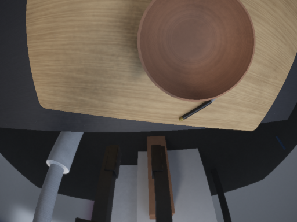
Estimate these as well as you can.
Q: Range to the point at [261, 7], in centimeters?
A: The point at [261, 7] is at a depth of 12.7 centimeters.
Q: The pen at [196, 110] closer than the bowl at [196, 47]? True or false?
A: False
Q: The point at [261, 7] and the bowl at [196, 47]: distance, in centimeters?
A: The Euclidean distance from the point at [261, 7] to the bowl at [196, 47] measures 15.6 centimeters.
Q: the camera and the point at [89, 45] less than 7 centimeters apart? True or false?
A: False
